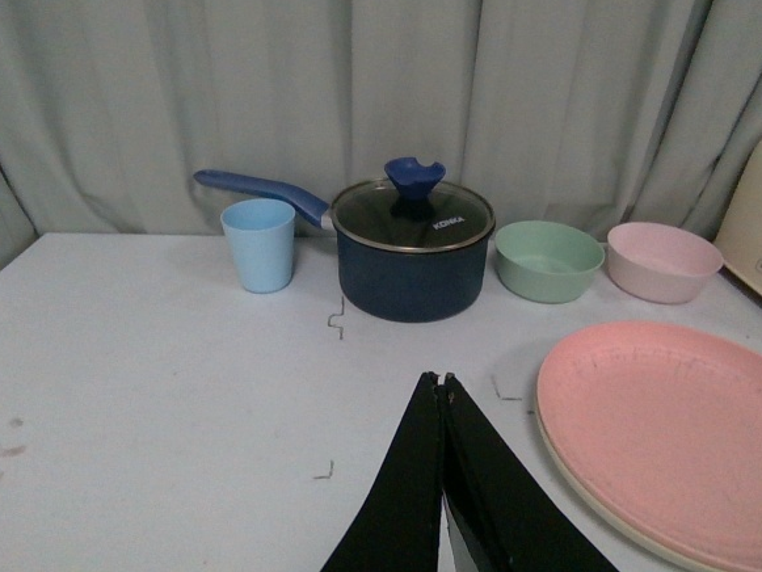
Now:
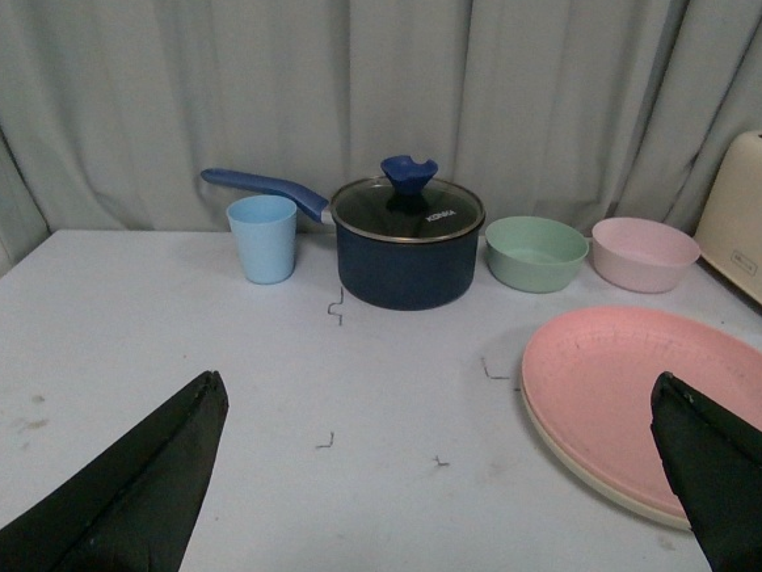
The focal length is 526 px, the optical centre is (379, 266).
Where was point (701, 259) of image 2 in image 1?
[723, 268]
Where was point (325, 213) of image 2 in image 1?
[326, 218]
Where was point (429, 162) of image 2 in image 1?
[436, 164]
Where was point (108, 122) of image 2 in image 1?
[95, 121]
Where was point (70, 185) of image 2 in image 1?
[56, 187]
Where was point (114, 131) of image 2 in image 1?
[102, 131]
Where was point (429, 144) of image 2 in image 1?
[436, 145]
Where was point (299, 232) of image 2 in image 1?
[298, 237]
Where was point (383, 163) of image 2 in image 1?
[387, 165]
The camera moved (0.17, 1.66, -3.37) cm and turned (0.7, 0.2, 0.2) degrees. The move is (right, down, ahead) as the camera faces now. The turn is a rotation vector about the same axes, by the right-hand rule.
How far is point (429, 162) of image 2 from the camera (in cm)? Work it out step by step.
Match in image 1: (436, 164)
Lens distortion: small
Without the rotation = (436, 164) rotated by (-0.7, -0.2, -0.2) degrees = (434, 170)
Disparity in y = 170 − 162 = 8 px, too small to triangulate
Depth ≈ 56.7 cm
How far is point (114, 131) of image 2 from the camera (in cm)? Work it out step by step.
Match in image 1: (102, 131)
Lens distortion: small
Without the rotation = (102, 131) rotated by (-0.7, -0.2, -0.2) degrees = (100, 139)
Disparity in x = 100 − 114 = -14 px
Pixels from centre = 100 − 379 = -279 px
Depth = (focal length × move right − pixels from centre × move ahead) / disparity = (526 × 0.17 − (-279) × (-3.37)) / (-14) = (89.42 − 940.23) / (-14) = -850.81 / (-14) = 60.8 cm
